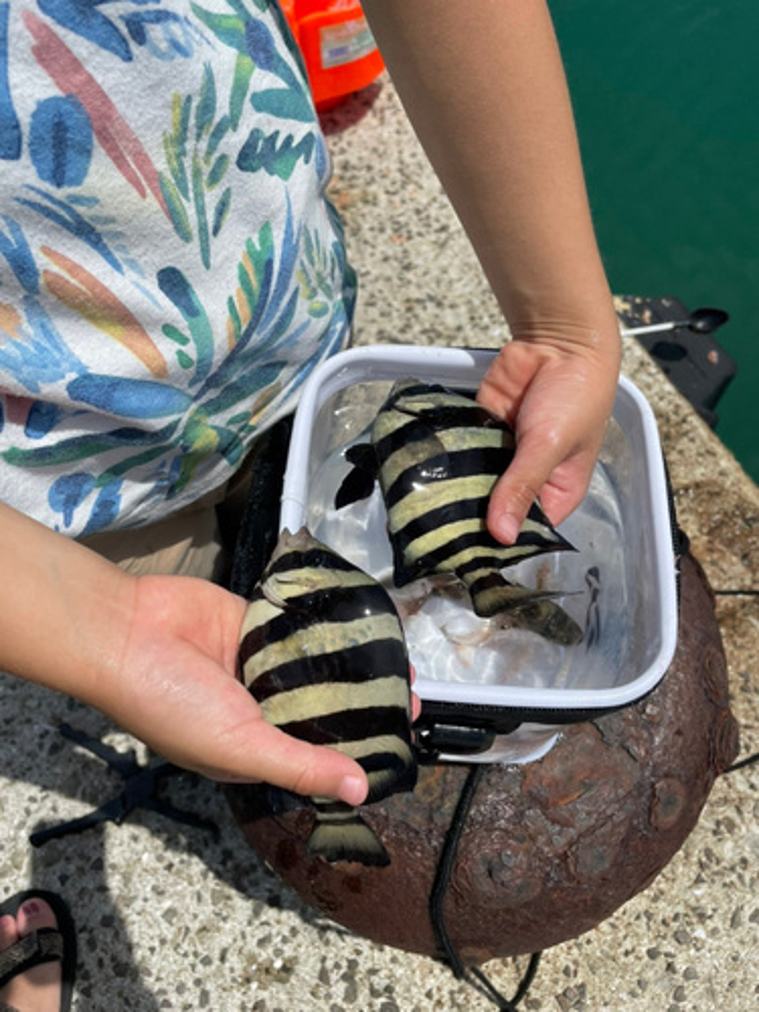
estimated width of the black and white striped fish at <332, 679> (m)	0.066
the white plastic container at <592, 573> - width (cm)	19.4
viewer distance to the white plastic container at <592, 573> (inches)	23.1
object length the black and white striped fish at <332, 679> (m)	0.143
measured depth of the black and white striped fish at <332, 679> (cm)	45.3
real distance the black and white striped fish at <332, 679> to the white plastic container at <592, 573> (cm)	19.4
